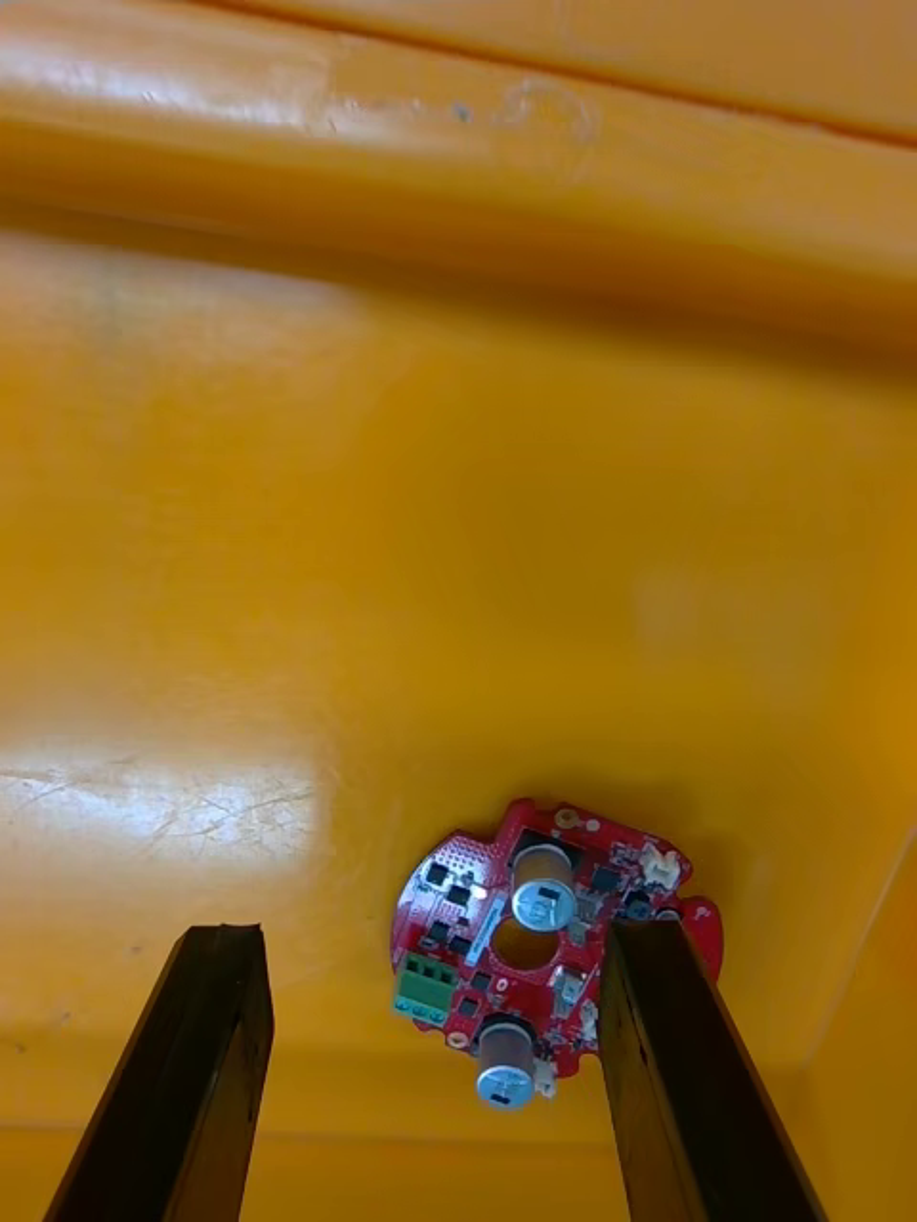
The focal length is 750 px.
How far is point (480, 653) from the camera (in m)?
0.18
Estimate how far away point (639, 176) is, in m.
0.09
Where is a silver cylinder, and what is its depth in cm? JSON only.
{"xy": [543, 884], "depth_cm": 18.3}
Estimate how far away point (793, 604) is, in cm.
18.5
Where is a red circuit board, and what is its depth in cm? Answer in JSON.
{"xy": [459, 905], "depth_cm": 20.5}
